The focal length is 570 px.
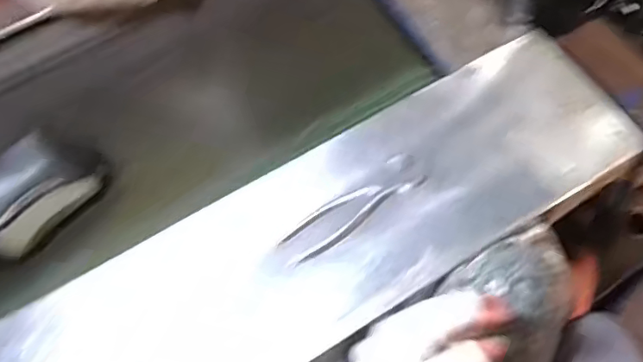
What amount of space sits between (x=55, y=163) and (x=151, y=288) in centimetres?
21.6

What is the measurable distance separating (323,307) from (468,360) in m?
0.313

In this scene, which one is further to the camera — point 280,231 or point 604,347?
point 280,231

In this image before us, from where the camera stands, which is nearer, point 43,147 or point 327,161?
point 327,161

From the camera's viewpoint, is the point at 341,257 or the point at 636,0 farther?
the point at 636,0

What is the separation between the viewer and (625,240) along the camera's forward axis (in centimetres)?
97.9

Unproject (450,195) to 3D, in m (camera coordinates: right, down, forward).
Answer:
(0.153, 0.017, 0.657)

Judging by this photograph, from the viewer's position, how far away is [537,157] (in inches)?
25.57

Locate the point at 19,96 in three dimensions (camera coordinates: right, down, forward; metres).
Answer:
(-0.430, -0.129, 0.946)

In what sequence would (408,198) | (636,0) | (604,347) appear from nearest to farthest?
(604,347)
(408,198)
(636,0)

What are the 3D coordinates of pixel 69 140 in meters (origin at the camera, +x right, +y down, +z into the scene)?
(-0.309, -0.056, 0.809)

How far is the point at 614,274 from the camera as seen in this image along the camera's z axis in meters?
1.003

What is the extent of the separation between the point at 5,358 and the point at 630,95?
80.6cm

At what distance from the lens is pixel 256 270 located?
0.722m

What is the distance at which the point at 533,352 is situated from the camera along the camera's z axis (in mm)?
542

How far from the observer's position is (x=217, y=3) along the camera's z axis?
3.060ft

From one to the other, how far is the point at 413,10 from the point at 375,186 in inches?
11.94

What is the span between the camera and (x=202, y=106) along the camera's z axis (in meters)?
0.877

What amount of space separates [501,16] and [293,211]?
15.51 inches

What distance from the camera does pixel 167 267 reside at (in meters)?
0.713

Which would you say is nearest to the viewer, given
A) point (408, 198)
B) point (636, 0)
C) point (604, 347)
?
point (604, 347)

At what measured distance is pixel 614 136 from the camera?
0.623 m

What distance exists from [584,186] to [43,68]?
2.539ft
